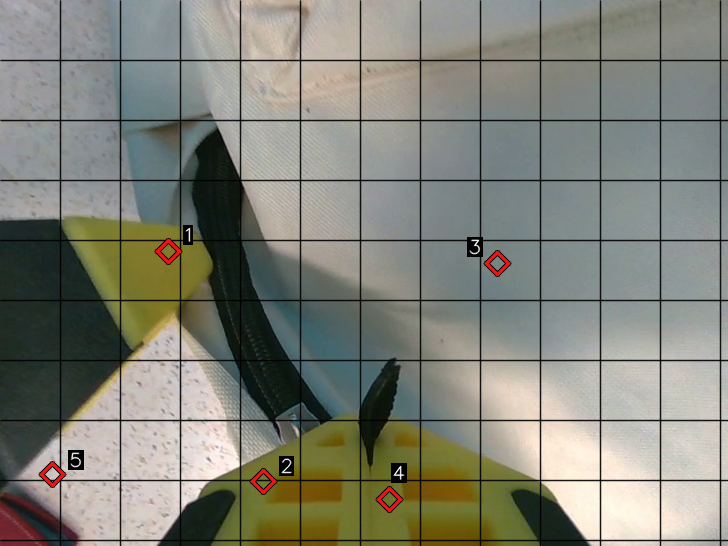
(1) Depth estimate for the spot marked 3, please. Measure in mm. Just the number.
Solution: 160
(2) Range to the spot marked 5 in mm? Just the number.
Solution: 309
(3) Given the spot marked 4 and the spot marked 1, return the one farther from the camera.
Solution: spot marked 1
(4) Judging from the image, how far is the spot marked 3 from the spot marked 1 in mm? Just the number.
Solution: 109
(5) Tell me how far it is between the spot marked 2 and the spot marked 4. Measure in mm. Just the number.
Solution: 19
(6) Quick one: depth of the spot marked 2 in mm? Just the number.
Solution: 67
